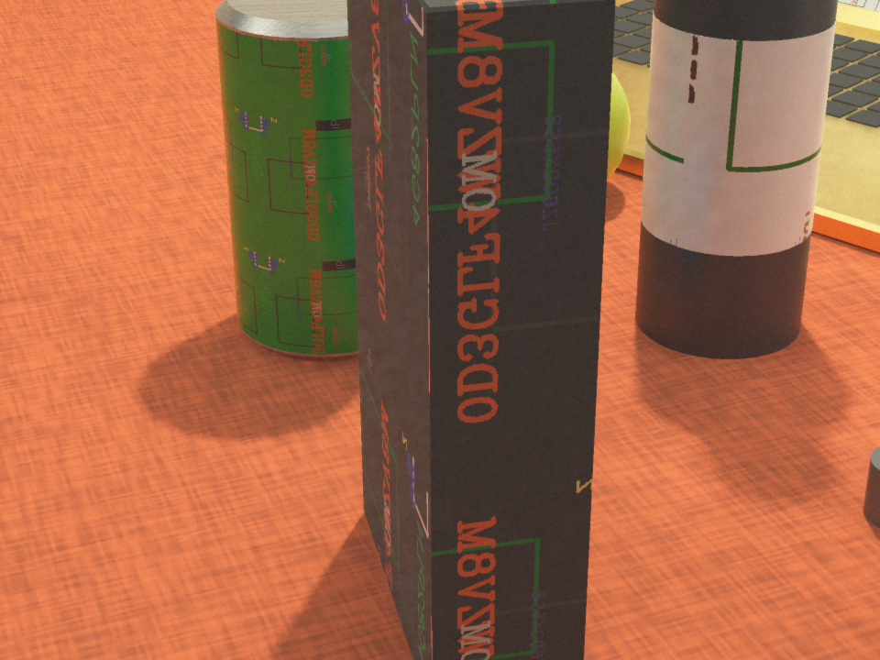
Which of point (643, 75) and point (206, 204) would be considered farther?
point (643, 75)

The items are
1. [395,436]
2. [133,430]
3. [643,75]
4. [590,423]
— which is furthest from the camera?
[643,75]

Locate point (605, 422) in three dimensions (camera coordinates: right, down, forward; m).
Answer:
(0.054, 0.030, 0.515)

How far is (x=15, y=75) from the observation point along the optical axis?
0.83 meters

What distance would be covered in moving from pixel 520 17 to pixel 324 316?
24.2 cm

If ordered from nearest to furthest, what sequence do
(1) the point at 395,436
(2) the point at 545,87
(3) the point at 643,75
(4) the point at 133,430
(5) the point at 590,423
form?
(2) the point at 545,87 → (5) the point at 590,423 → (1) the point at 395,436 → (4) the point at 133,430 → (3) the point at 643,75

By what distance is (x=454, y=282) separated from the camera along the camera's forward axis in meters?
0.34

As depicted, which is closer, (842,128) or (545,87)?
(545,87)

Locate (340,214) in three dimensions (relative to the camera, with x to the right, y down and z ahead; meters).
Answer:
(-0.033, -0.038, 0.523)

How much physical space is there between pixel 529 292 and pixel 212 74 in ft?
1.72

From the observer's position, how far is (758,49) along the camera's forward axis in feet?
1.64

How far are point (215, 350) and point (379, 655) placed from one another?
17.9 cm

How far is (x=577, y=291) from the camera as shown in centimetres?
34.3

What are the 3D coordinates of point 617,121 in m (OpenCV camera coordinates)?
(0.073, -0.086, 0.648)

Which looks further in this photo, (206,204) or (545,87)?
(206,204)

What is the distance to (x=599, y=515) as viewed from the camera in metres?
0.47

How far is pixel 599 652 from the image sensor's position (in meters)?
0.41

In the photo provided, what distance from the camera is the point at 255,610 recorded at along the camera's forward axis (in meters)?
0.43

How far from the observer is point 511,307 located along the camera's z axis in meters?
0.34

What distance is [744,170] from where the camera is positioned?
519mm

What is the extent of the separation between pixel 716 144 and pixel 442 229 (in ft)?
0.70

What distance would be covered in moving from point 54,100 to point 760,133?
1.358ft

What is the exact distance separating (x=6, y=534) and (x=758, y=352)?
0.26m
